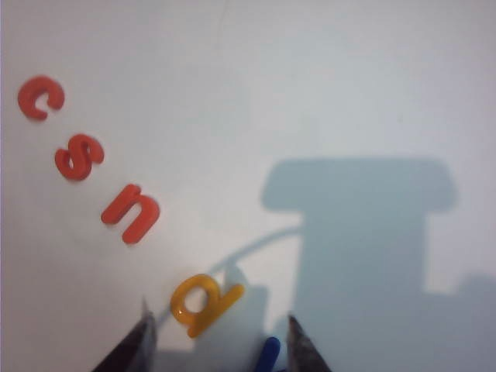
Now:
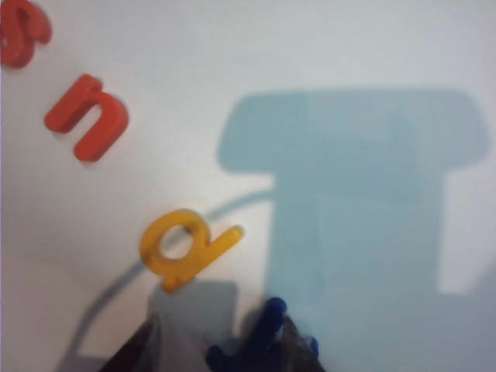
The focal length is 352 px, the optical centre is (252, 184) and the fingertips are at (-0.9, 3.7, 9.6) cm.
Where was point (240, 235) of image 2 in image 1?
[242, 291]
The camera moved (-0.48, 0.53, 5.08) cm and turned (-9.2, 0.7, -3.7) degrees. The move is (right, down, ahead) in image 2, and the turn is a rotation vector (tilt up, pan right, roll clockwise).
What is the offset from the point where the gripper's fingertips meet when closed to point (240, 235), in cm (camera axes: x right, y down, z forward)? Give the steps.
In image 1: (242, 291)
Lens distortion: small
Without the rotation = (242, 291) rotated by (9.2, -0.7, 3.7) degrees = (233, 231)
Shift in x = 233 - 240 = -7 px, too small to triangulate
Depth ≈ 11.5 cm
Right of the camera = (x - centre x) × depth / focal length = (240 - 252) × 11.5 / 352 = -0.4 cm
Down from the camera = (y - centre y) × depth / focal length = (235 - 184) × 11.5 / 352 = 1.7 cm
Offset = (right, down, depth) - fingertips = (-0.4, 1.7, 11.5) - (-0.9, 3.7, 9.6) = (0.5, -2.0, 1.9) cm
Between the fingers? no
